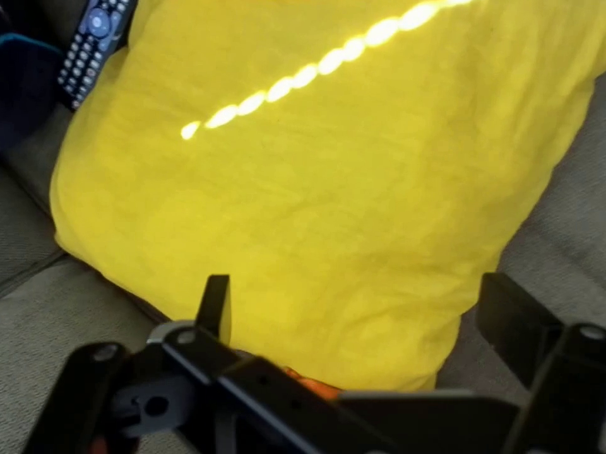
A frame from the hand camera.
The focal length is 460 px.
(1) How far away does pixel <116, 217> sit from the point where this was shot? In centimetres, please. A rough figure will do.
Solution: Around 39 cm
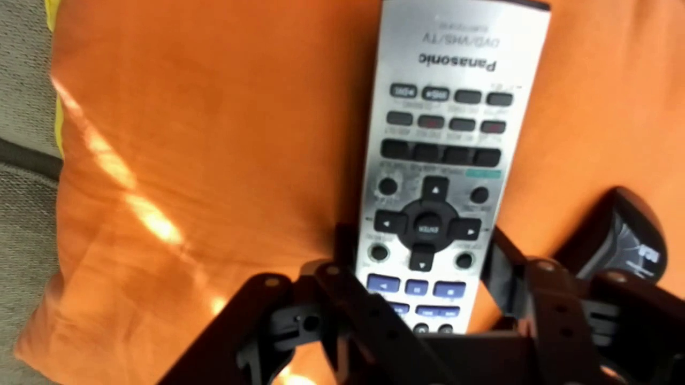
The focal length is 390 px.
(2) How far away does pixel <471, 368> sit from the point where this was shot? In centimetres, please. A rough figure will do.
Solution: Around 9 cm
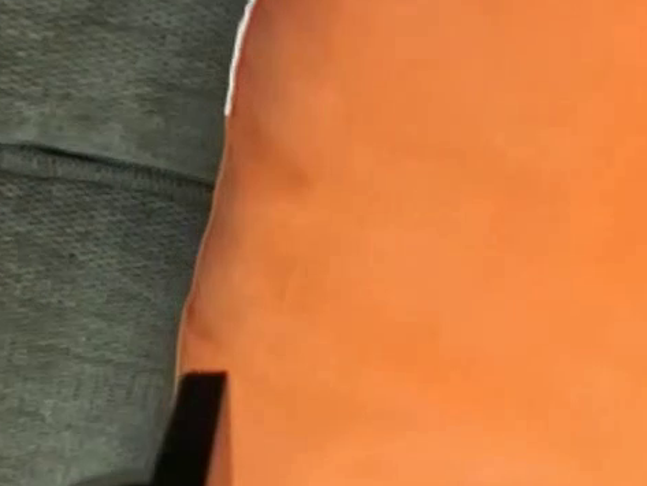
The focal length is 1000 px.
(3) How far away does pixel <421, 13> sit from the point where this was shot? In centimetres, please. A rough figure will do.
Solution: Around 24 cm
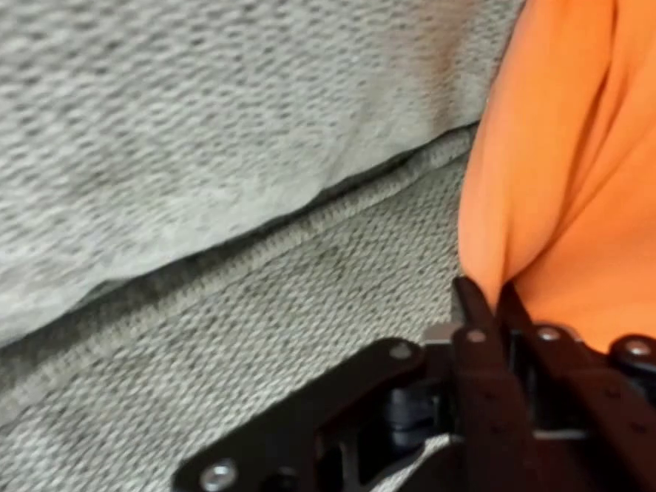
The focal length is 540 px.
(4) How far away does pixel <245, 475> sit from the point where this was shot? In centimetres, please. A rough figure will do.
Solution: Around 9 cm
